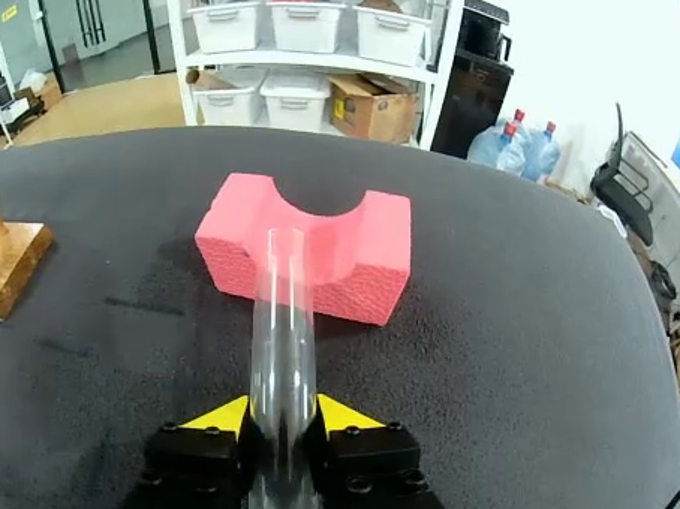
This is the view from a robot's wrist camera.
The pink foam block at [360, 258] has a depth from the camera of 4.4 inches.
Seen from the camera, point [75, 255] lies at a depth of 5.5 inches.
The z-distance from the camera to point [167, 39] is 91.8 inches.
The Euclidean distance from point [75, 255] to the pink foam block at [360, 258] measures 6.4 inches.
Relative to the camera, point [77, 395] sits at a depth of 3.6 inches.
